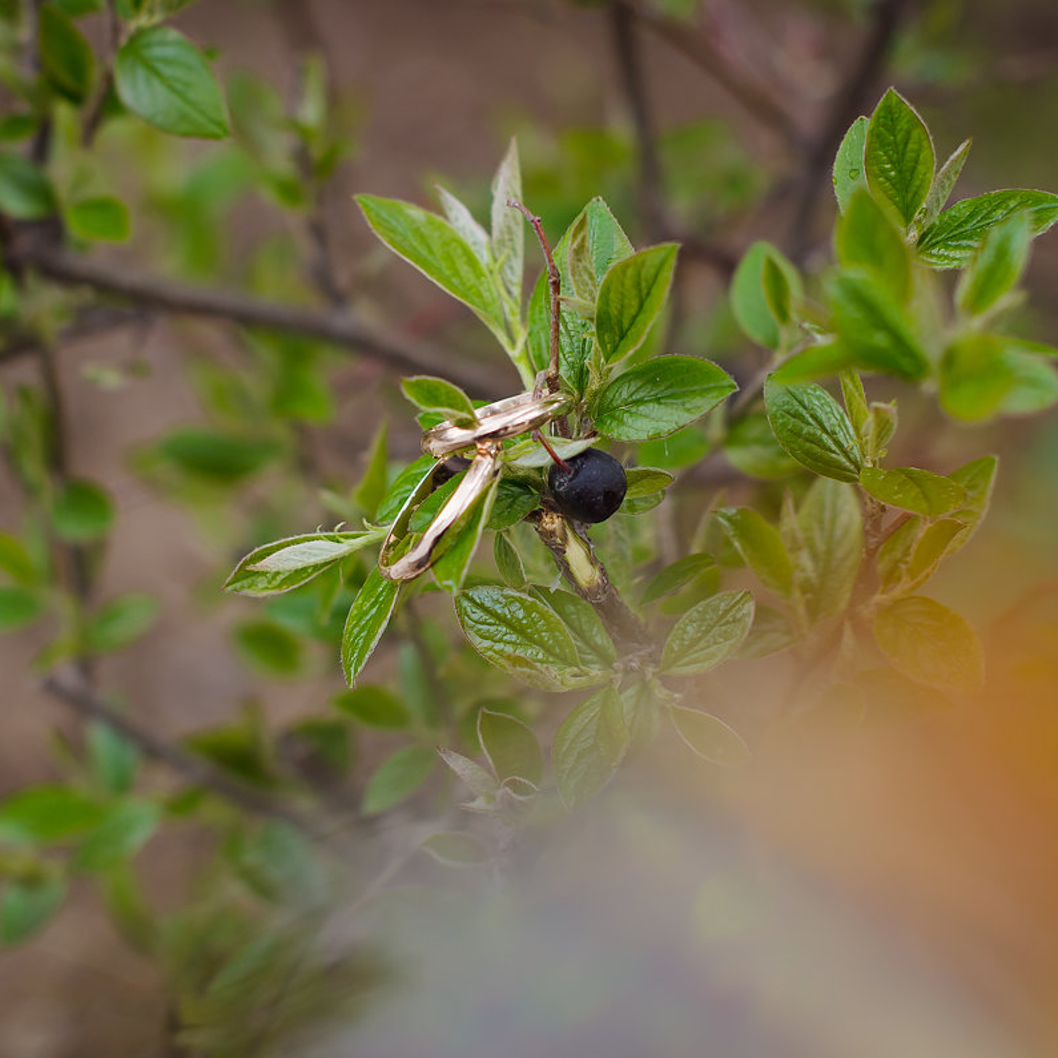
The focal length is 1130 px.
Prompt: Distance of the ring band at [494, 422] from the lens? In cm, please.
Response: ~14.3 cm

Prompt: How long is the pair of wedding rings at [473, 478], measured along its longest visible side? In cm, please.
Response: ~3.1 cm

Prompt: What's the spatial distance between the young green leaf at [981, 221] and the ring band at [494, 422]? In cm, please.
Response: ~7.5 cm

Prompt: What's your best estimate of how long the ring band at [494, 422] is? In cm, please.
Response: ~1.9 cm

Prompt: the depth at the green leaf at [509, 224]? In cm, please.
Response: ~16.1 cm

